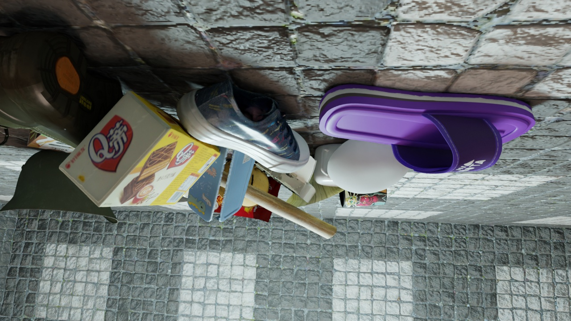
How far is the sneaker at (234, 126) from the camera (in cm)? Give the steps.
Edges: (178, 101), (309, 155)
Real span across the line of sight ≈ 18.6 cm
Apparent span = sqrt((309 - 178)^2 + (155 - 101)^2) = 142 px
Focal length ≈ 410 px
Distance = focal length * real span / apparent span = 410 * 18.6 / 142 = 53.7 cm
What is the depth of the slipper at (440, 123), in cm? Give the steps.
Edges: (319, 105), (535, 124)
Real span across the line of sight ≈ 26.6 cm
Apparent span = sqrt((535 - 319)^2 + (124 - 105)^2) = 217 px
Distance = focal length * real span / apparent span = 410 * 26.6 / 217 = 50.3 cm
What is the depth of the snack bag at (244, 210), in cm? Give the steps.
Edges: (218, 196), (277, 196)
Real span across the line of sight ≈ 16.0 cm
Apparent span = 277 - 218 = 59 px
Distance = focal length * real span / apparent span = 410 * 16.0 / 59 = 111.2 cm
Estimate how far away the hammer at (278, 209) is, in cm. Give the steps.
Edges: (222, 179), (334, 235)
Real span across the line of sight ≈ 24.4 cm
Apparent span = sqrt((334 - 222)^2 + (235 - 179)^2) = 125 px
Distance = focal length * real span / apparent span = 410 * 24.4 / 125 = 80.0 cm
